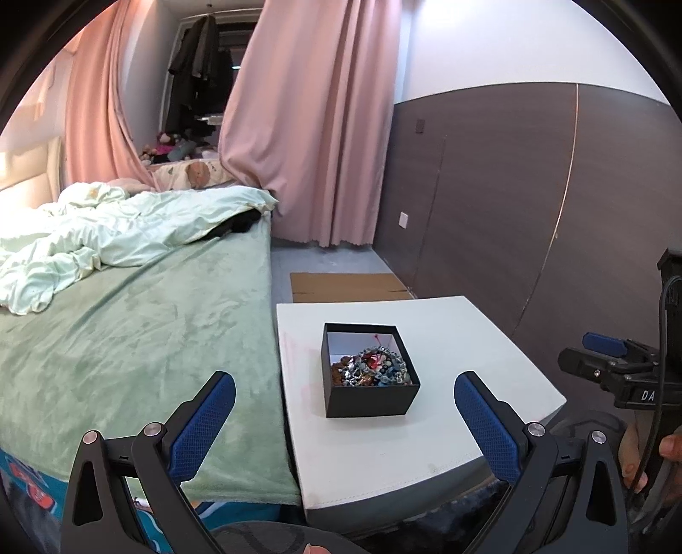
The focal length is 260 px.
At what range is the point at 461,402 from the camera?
9.8 centimetres

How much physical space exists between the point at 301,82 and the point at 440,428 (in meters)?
1.869

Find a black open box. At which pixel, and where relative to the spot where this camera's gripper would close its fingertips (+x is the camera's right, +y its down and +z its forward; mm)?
(369, 398), offset (30, 81, 149)

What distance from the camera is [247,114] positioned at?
4.188ft

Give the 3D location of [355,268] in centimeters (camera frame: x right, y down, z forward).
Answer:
(8.0, -18.9, 177.5)

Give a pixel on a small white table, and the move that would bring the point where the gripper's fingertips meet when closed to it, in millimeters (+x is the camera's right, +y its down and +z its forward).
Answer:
(469, 341), offset (239, 51, 323)

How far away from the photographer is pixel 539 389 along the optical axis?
340 millimetres

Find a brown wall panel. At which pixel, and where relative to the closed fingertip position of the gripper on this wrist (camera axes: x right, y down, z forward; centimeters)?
(532,204), offset (64.6, -34.7, 55.5)

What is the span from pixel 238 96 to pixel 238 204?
3.299ft

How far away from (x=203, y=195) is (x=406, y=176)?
1.197 m

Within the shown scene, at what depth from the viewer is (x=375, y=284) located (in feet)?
5.228

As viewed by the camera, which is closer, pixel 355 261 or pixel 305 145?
pixel 305 145

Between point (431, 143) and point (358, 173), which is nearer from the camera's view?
point (431, 143)

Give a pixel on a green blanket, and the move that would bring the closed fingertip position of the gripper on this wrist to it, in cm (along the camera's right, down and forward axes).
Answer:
(136, 341), offset (-34.0, 3.9, 19.9)

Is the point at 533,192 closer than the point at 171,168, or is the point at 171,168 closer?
the point at 533,192

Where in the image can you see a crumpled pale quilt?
(106,230)

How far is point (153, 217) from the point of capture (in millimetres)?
779

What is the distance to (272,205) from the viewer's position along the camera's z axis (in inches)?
38.55

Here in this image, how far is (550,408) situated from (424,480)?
26.3cm

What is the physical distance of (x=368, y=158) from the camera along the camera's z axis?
1632 millimetres

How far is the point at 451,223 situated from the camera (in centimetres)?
114.6

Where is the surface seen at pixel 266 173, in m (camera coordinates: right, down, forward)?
(-0.504, -0.806, 1.537)
